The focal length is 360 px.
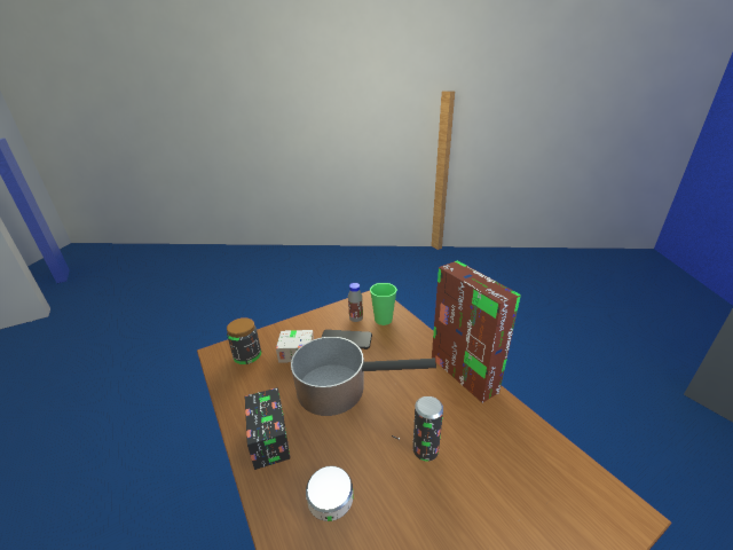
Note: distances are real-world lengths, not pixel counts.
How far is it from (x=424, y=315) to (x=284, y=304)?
40.81 inches

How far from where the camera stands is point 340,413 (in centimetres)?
83.9

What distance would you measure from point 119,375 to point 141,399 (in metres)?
0.29

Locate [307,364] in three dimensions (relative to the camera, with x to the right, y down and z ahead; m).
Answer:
(-0.152, 0.231, 0.938)

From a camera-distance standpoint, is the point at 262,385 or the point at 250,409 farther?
the point at 262,385

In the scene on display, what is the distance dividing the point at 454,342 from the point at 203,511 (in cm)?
130.2

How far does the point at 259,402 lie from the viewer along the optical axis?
774 mm

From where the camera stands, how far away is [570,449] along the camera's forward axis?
2.451ft

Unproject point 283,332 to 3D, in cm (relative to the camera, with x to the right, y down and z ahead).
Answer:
(-23.3, 16.2, 102.3)

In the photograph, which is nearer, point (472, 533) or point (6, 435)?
point (472, 533)

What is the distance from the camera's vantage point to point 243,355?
3.171 ft

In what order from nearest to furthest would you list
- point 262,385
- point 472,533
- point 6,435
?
point 472,533
point 262,385
point 6,435

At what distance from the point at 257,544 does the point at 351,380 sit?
1.080 feet

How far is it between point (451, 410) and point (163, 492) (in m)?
1.39

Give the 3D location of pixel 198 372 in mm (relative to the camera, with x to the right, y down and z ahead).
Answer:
(-981, 572, 2133)

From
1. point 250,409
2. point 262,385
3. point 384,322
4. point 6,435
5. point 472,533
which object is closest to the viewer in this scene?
point 472,533

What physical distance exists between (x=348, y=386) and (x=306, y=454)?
0.523ft

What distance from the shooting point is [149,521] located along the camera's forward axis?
4.695 ft

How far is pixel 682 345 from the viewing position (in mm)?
2227

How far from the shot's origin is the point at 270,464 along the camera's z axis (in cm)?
73.4

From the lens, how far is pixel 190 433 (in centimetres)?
177.6

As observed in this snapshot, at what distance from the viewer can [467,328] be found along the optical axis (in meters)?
0.82

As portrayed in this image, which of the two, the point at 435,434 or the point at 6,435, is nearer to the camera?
the point at 435,434
